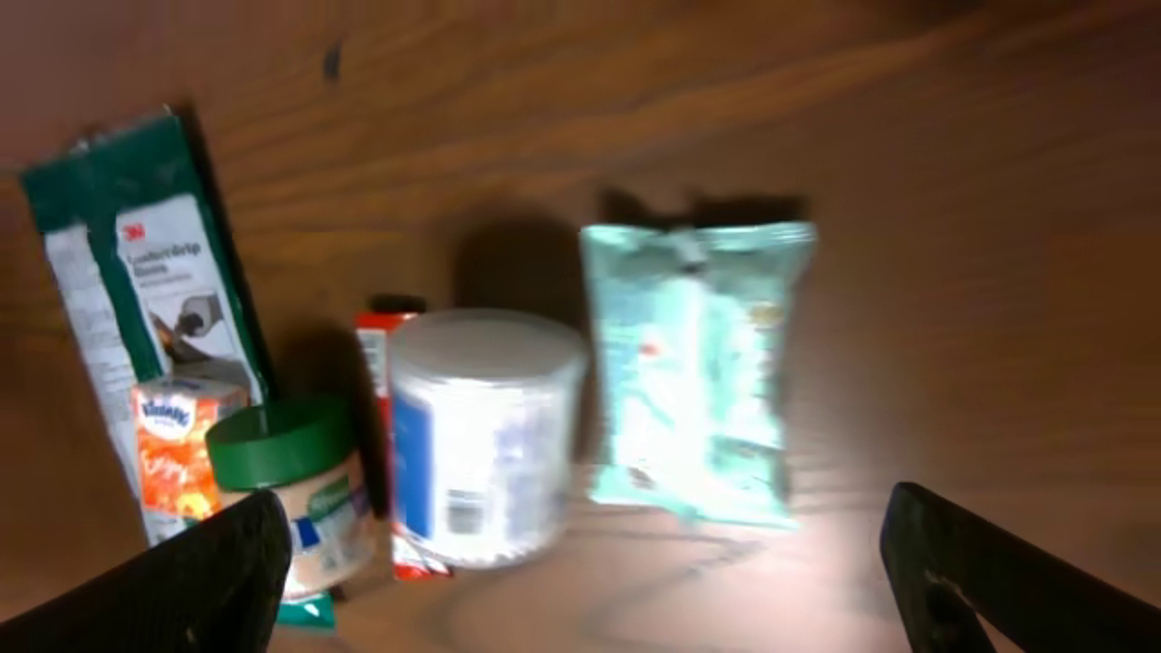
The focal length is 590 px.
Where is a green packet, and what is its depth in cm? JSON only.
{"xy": [692, 287], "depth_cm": 22.0}
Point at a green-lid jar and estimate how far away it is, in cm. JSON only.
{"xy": [280, 445], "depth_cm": 26.4}
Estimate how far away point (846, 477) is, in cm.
24.9
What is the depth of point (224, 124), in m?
0.30
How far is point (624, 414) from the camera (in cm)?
24.1
